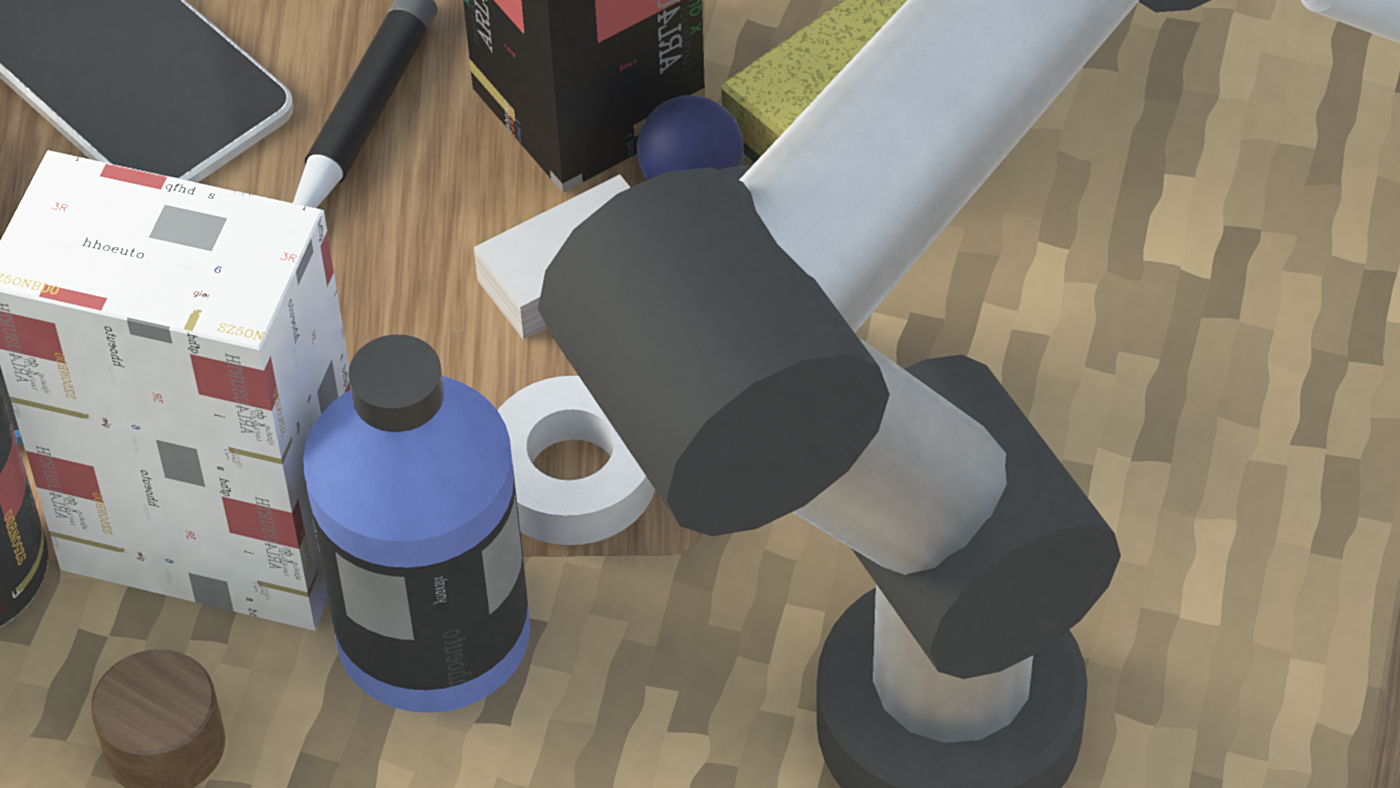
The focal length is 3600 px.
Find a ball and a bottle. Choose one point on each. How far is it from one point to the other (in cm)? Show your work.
Ball: pixel (689, 137), depth ≈ 137.1 cm
Bottle: pixel (418, 531), depth ≈ 117.9 cm
Gap across the image ≈ 16.8 cm
Depth gap = 137.1 - 117.9 = 19.2 cm
Straight-line distance = √(gap across the image² + depth gap²) = √(16.8² + 19.2²) = 25.5 cm
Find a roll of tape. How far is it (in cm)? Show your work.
Location: (570, 500)
Edges: (511, 397), (605, 537)
Span in pixels = √((605 - 511)² + (537 - 397)²) = 169 px
True span ≈ 6.4 cm
Depth = focal length × true span / span in pixels = 3600 × 6.4 / 169 = 136.3 cm
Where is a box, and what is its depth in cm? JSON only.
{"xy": [173, 381], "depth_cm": 118.3}
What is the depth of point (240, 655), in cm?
128.2
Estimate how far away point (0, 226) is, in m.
1.402
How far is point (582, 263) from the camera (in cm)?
100.1
